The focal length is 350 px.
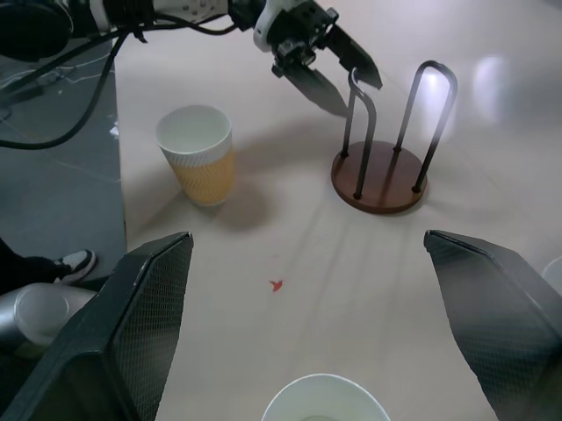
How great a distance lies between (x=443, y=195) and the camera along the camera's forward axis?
364 millimetres

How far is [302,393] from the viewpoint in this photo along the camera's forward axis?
196 mm

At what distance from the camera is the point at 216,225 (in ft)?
1.166

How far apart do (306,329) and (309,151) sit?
21.2cm

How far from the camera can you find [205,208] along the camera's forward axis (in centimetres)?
37.0

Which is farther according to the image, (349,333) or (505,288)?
(349,333)

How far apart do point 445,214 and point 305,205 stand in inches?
5.56

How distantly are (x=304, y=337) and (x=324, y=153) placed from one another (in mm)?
216

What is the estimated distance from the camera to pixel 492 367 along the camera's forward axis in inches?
2.86

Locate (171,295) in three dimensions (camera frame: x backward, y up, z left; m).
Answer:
(-0.084, -0.020, 0.026)

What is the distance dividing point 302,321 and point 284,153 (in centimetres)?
20.4

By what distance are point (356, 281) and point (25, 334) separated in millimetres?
349

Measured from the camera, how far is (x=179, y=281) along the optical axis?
3.54 inches

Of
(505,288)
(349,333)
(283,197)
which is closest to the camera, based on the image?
(505,288)

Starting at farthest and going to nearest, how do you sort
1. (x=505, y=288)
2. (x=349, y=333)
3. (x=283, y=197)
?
1. (x=283, y=197)
2. (x=349, y=333)
3. (x=505, y=288)

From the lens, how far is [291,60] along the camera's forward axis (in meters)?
0.315

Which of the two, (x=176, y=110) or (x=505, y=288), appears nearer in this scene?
(x=505, y=288)

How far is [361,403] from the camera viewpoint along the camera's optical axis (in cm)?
18.9

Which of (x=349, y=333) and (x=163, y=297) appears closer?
(x=163, y=297)

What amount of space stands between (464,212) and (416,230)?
0.055 m

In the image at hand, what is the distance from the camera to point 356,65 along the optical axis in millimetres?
347

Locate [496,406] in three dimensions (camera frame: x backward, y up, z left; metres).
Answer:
(-0.071, -0.040, -0.045)

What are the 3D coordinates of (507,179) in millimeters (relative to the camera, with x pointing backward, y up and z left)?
(-371, 35, -246)
